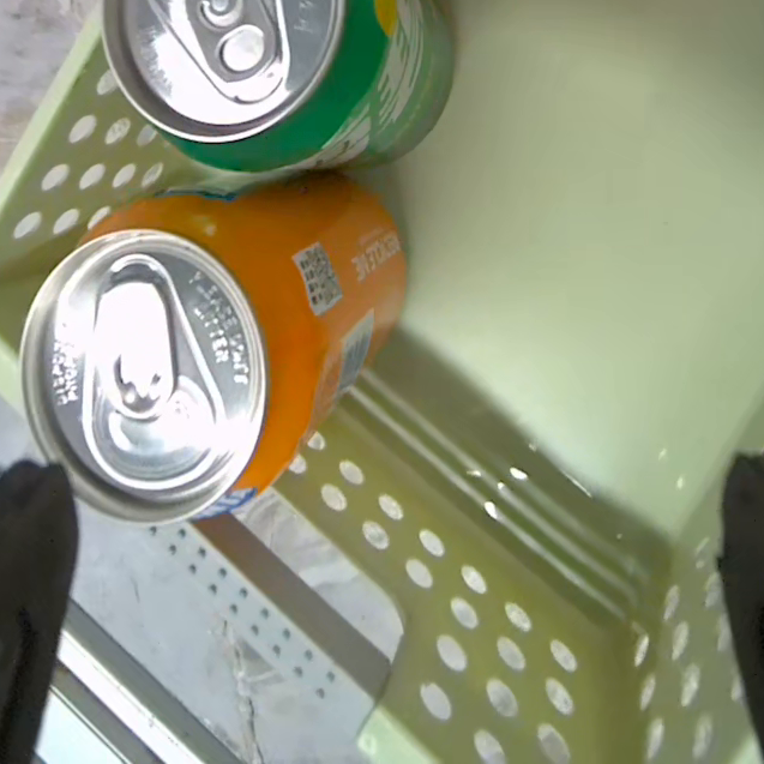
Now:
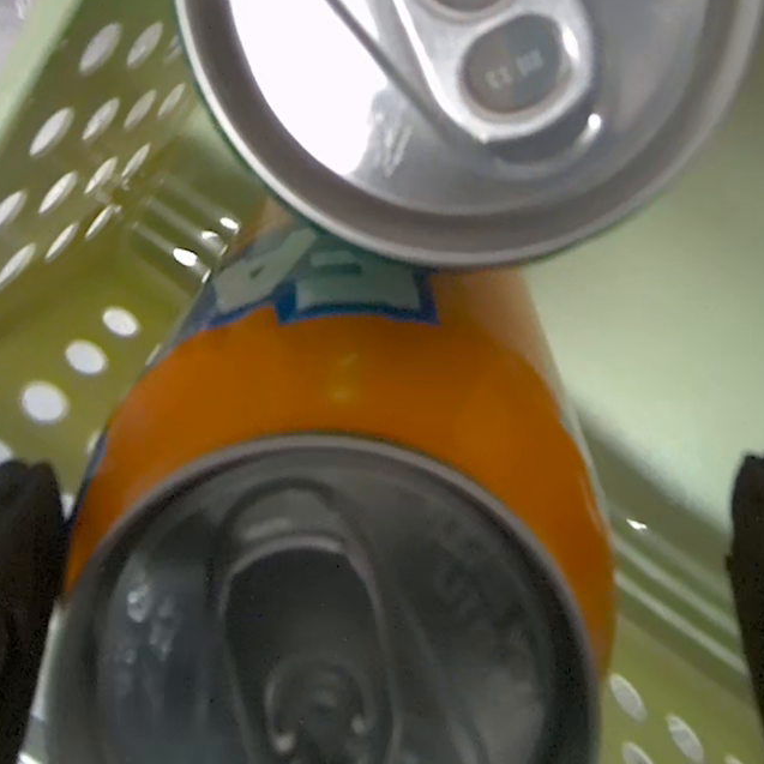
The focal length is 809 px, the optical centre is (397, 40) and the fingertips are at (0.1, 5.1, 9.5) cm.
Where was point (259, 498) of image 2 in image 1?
[133, 256]
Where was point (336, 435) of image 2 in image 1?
[156, 231]
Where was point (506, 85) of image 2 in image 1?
[239, 58]
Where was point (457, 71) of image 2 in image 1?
[218, 54]
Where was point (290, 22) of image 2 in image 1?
[158, 46]
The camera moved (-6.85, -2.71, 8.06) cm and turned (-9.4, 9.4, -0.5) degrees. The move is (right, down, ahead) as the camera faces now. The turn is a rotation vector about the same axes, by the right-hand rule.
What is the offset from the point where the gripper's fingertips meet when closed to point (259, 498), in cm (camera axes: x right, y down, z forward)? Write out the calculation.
Match in image 1: (133, 256)
Lens distortion: small
With the camera's turn undone = (133, 256) rotated by (9.4, -9.4, 0.5) degrees = (-14, 125)
Parallax in y = 125 - 498 = -373 px
Pixels from centre = 125 - 40 = 85 px
Depth = (focal length * move down - pixels from centre * move ahead) / parallax = (809 * (-2.71) - 85 * 8.06) / (-373) = (-2192.39 - 685.1) / (-373) = -2877.49 / (-373) = 7.7 cm
Right of the camera ≈ -1.3 cm
Down from the camera ≈ 4.1 cm
From the fingertips = (right, down, depth) - fingertips = (-1.3, 4.1, 7.7) - (0.1, 5.1, 9.5) = (-1.4, -1.0, -1.8) cm
Between the fingers? maybe
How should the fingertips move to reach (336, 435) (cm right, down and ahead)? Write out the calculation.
Match in image 1: (156, 231)
Lens distortion: small
With the camera's turn undone = (156, 231) rotated by (9.4, -9.4, 0.5) degrees = (10, 100)
Parallax in y = 100 - 435 = -335 px
Pixels from centre = 100 - 40 = 60 px
Depth = (focal length * move down - pixels from centre * move ahead) / parallax = (809 * (-2.71) - 60 * 8.06) / (-335) = (-2192.39 - 483.6) / (-335) = -2675.99 / (-335) = 8.0 cm
Right of the camera ≈ -0.6 cm
Down from the camera ≈ 3.6 cm
From the fingertips = (right, down, depth) - fingertips = (-0.6, 3.6, 8.0) - (0.1, 5.1, 9.5) = (-0.7, -1.5, -1.5) cm
Between the fingers? no
